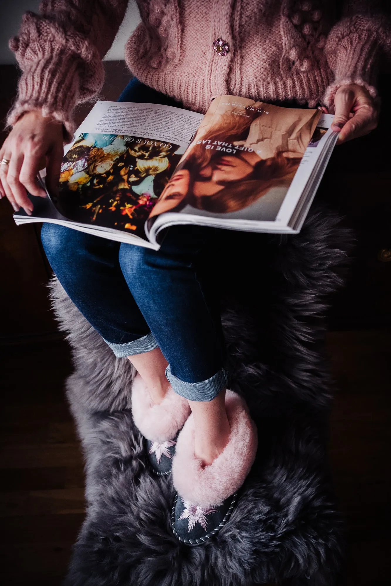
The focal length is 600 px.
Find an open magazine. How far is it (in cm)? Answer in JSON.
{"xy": [187, 170], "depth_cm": 79.4}
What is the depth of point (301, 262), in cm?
96.9
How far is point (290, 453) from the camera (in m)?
1.004
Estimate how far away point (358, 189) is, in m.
1.104
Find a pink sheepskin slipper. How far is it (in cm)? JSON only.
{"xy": [222, 466], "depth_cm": 92.9}
